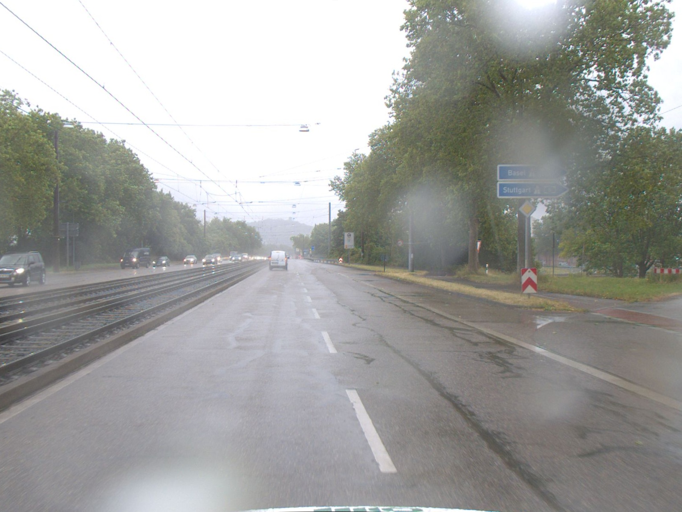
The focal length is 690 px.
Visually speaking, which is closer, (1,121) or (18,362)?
(18,362)

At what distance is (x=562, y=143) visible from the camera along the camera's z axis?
3628cm

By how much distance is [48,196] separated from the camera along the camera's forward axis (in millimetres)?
60054

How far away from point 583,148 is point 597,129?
2.16 meters

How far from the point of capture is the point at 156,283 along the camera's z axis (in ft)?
131

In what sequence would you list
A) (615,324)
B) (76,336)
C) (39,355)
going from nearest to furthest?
(39,355)
(76,336)
(615,324)

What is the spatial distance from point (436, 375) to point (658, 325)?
9480mm

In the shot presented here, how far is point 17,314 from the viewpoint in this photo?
19.5 m

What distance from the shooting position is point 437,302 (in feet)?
75.2

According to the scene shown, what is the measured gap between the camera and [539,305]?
20.6 m

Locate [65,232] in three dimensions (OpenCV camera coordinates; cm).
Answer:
(-2494, -206, 6211)

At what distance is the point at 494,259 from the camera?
82.1ft

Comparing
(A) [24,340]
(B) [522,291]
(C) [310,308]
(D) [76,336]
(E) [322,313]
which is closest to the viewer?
(A) [24,340]

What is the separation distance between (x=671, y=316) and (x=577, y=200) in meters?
16.7

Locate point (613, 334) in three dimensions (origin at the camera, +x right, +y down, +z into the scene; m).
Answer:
(5.55, 1.53, 14.12)

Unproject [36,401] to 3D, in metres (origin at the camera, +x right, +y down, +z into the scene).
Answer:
(-3.18, 1.45, 7.17)

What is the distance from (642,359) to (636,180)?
2896cm

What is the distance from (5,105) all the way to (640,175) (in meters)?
41.3

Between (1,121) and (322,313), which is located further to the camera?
(1,121)

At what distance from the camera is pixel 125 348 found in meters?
11.3

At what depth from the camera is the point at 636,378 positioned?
8982 mm

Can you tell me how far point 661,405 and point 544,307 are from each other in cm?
1325

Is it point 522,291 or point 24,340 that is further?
point 522,291
